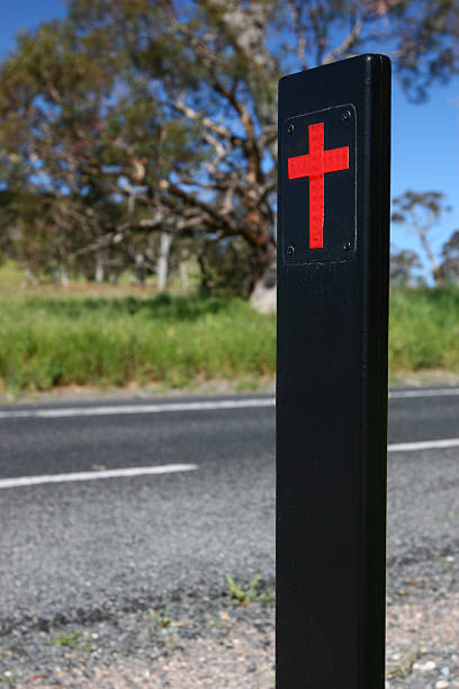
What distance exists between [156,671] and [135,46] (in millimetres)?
16612

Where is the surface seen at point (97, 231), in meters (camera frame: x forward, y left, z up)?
(20.16, 3.99, 3.41)

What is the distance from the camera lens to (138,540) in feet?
12.6

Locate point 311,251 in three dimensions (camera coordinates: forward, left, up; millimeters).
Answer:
(1402, -171, 195)

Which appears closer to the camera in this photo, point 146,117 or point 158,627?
point 158,627

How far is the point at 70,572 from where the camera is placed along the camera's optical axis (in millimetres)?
3410

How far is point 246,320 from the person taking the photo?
48.4 ft

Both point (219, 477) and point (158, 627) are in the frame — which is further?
point (219, 477)

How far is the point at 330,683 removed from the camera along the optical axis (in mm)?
1384

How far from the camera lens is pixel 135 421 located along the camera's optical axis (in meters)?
7.50

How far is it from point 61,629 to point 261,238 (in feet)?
57.0

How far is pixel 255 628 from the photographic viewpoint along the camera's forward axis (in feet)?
9.48

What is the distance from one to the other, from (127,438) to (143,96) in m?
12.4

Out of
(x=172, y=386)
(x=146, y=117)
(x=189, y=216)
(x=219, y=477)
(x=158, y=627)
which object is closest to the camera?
(x=158, y=627)

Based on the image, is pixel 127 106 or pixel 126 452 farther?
pixel 127 106

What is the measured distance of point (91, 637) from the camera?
2.79m

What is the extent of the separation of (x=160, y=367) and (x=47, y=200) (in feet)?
30.9

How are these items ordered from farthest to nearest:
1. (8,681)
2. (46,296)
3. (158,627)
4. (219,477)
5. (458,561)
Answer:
(46,296)
(219,477)
(458,561)
(158,627)
(8,681)

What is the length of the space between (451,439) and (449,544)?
9.78 feet

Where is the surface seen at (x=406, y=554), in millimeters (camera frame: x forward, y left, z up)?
(3738, -991, -1173)

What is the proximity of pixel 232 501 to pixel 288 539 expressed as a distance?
3.20 metres

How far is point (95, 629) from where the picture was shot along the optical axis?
2.85 m

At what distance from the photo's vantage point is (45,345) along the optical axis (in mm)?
10570
